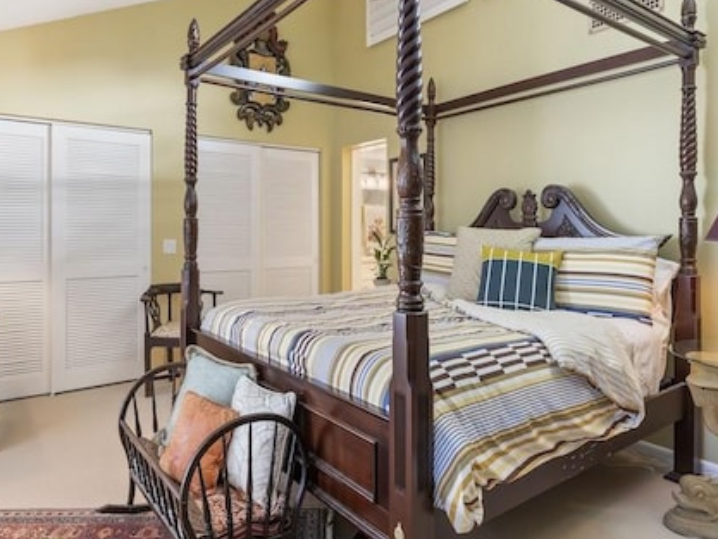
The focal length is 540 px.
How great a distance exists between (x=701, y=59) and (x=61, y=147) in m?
4.14

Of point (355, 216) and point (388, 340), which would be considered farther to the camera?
point (355, 216)

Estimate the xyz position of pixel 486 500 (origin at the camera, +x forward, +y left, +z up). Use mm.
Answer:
(1773, -397, -720)

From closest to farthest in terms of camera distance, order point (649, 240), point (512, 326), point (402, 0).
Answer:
point (402, 0) < point (512, 326) < point (649, 240)

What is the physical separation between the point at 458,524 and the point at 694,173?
216 cm

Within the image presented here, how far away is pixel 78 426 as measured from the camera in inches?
135

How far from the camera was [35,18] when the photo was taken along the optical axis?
3.56 m

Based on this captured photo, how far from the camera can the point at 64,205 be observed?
3963mm

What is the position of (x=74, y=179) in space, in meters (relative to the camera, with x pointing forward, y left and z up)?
(3.98, 2.15, 0.68)

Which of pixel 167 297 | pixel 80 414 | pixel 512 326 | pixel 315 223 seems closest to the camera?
pixel 512 326

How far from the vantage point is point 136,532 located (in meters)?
2.27

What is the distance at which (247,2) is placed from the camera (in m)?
4.70

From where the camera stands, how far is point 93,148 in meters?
4.05

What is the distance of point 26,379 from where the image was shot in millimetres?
3890

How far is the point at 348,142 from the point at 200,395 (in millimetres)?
3512

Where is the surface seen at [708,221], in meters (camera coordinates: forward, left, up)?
(2.88, -1.81, 0.26)

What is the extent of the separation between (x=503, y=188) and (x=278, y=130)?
2282mm

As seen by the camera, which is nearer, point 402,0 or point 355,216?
point 402,0

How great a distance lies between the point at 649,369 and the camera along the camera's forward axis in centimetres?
255

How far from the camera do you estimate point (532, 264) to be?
2955 millimetres

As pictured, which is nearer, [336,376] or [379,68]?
[336,376]

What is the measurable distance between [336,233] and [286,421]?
366 cm

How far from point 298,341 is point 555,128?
2.34m
